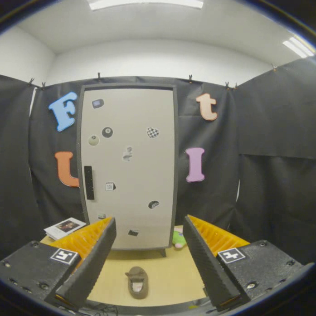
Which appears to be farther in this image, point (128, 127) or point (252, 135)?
point (252, 135)

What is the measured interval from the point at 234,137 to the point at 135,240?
48.28 inches

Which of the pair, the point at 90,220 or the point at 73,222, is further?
the point at 73,222

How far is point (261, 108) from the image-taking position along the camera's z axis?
91.7 centimetres

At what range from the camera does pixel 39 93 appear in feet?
3.120

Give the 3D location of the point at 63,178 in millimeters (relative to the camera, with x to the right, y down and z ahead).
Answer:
(-715, 167, 960)

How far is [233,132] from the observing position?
4.060 ft

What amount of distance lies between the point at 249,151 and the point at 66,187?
1530 mm

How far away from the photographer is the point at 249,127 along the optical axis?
1.088 metres

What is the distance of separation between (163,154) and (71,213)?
0.953 meters

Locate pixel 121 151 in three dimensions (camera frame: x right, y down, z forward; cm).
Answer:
(-13.5, -3.0, 53.8)

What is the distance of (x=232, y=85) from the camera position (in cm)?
121.9

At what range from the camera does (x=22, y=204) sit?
0.734 m

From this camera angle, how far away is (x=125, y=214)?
0.562 meters

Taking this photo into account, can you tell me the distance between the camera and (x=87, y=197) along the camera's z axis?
1.728 ft

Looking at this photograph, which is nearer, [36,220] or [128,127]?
[128,127]

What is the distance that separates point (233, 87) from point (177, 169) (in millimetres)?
1289
